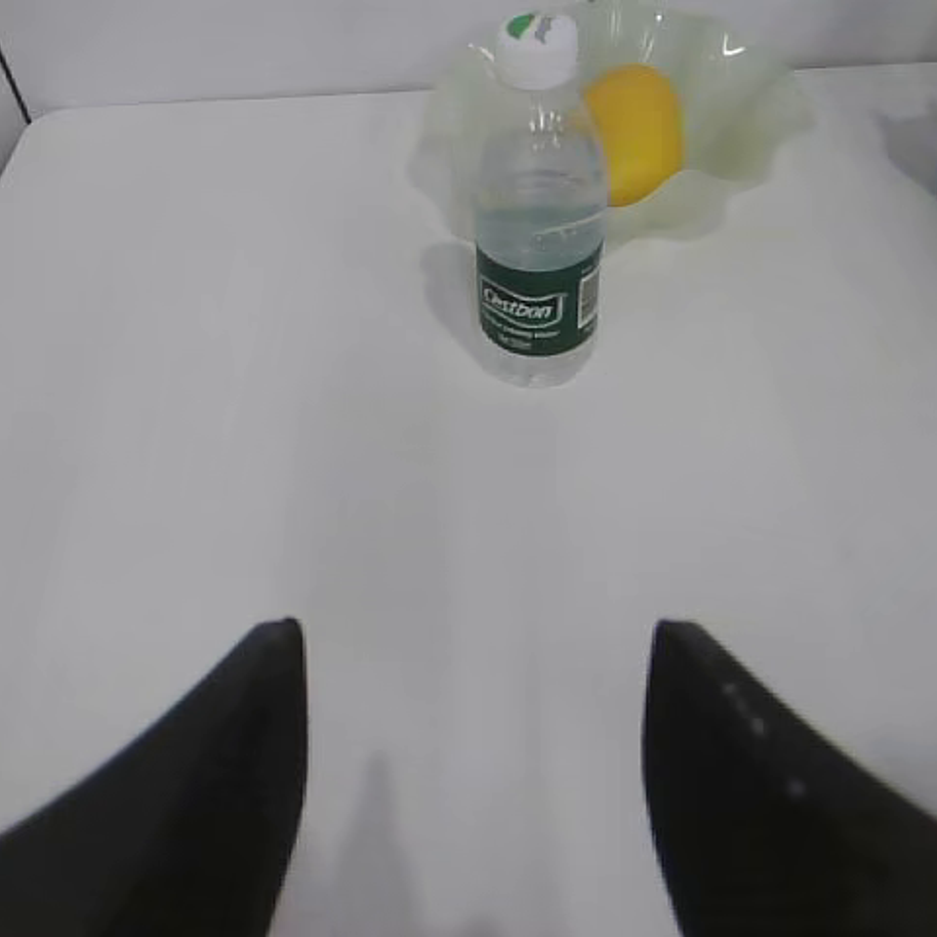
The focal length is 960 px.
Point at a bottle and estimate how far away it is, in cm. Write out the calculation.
Position in the image: (539, 209)
Edge pixels: (475, 200), (606, 200)
Apparent size = 606 - 475 = 131 px
Physical size ≈ 5.6 cm
Distance = focal length × physical size / apparent size = 960 × 5.6 / 131 = 41.0 cm
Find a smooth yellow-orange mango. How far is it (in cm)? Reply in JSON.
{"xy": [635, 108], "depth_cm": 53.2}
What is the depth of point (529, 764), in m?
0.35
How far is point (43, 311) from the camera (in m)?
0.53
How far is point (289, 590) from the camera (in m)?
0.41
